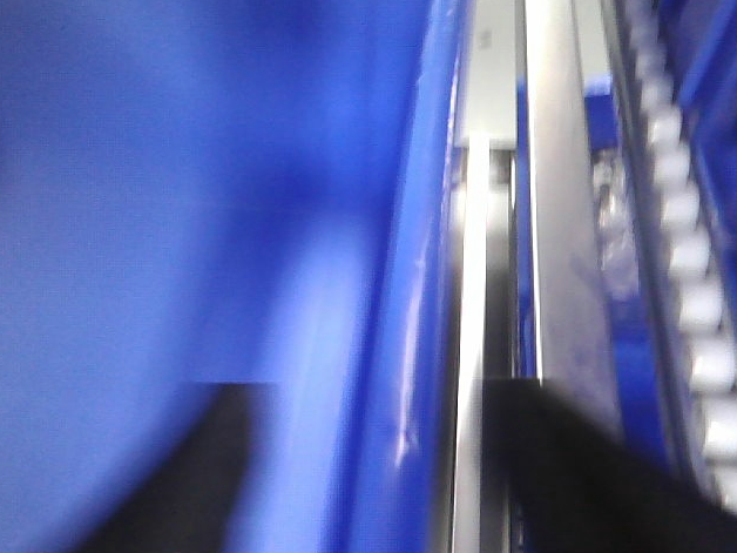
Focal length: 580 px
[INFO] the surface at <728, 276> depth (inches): 12.8
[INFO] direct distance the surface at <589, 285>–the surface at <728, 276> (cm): 8.9
